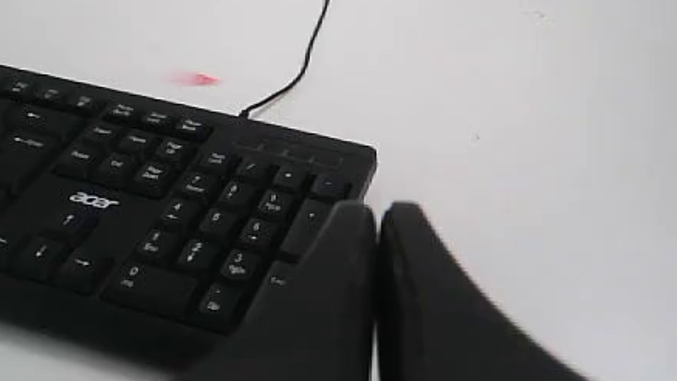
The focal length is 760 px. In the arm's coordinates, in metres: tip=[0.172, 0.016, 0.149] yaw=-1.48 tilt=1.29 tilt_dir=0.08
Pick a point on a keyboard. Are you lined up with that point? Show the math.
Keyboard: at (76, 192)
Spot straight below the gripper: below the picture
Offset right in the picture ≈ -0.124 m
Offset up in the picture ≈ 0.173 m
Picture right, in the arm's axes = (cos(yaw), sin(yaw)) = (cos(-1.48), sin(-1.48)) = (0.091, -0.996)
Picture up, in the arm's axes = (-sin(yaw), cos(yaw)) = (0.996, 0.091)
Move = offset right × picture right + offset up × picture up = -0.124 × (0.091, -0.996) + 0.173 × (0.996, 0.091) = (0.161, 0.139) m
New position = tip + move = (0.172, 0.016) + (0.161, 0.139) = (0.333, 0.155) m
Distance to move = √(0.161² + 0.139²) = 0.213 m
Lined up (within 0.02 m)? 0.213 ≥ 0.02, so no
